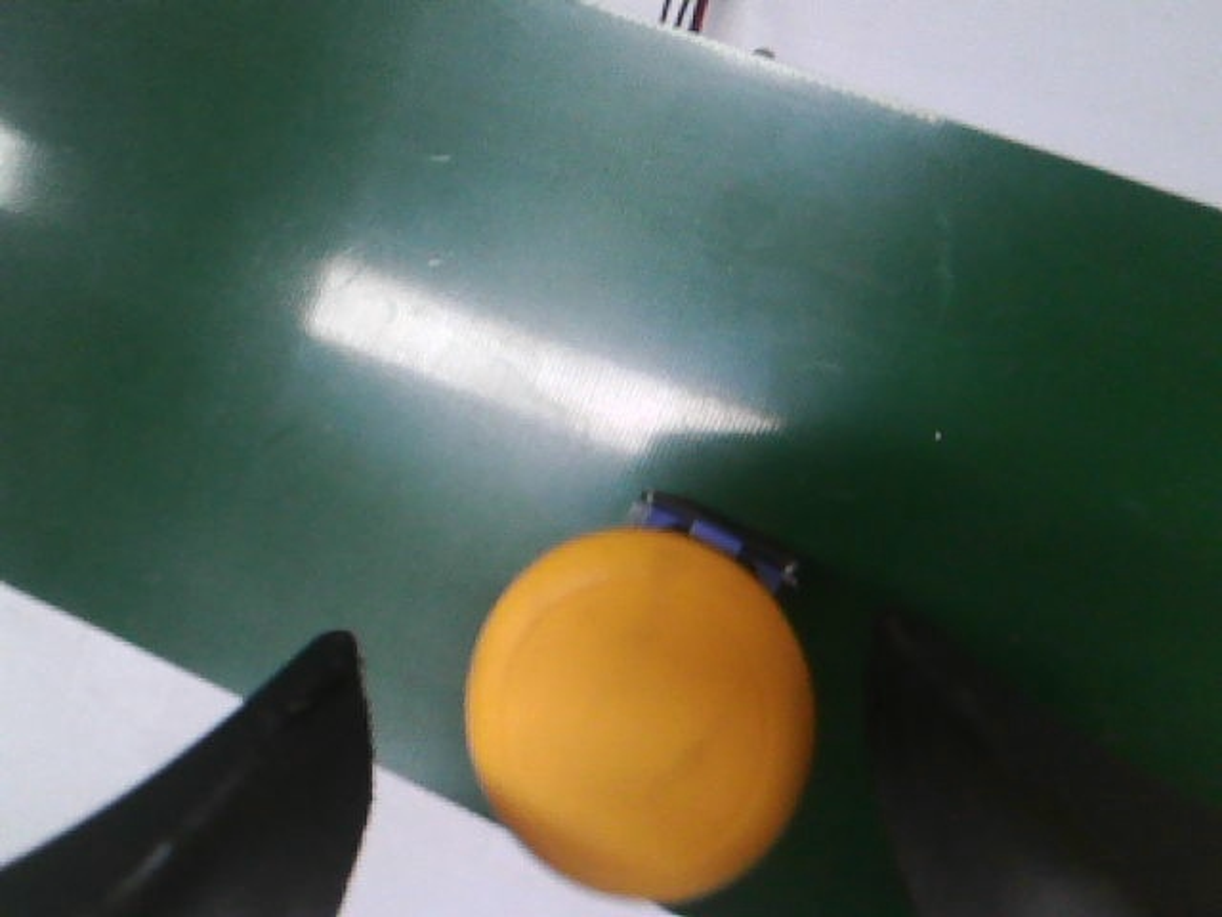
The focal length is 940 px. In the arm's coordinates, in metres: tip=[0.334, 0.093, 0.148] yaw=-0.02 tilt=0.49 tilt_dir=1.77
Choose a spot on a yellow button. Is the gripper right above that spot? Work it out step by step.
Yellow button: at (642, 696)
Going straight down, the gripper lands at: (629, 694)
Error right in the picture ≈ 0.003 m
Error up in the picture ≈ 0.002 m
Picture right, in the arm's axes = (cos(yaw), sin(yaw)) = (cos(-0.02), sin(-0.02)) = (1.000, -0.020)
Picture up, in the arm's axes = (-sin(yaw), cos(yaw)) = (0.020, 1.000)
Move = error right × picture right + error up × picture up = 0.003 × (1.000, -0.020) + 0.002 × (0.020, 1.000) = (0.003, 0.002) m
New position = tip + move = (0.334, 0.093) + (0.003, 0.002) = (0.337, 0.095) m
Distance to move = √(0.003² + 0.002²) = 0.004 m
Lined up (within 0.02 m)? 0.004 < 0.02, so yes
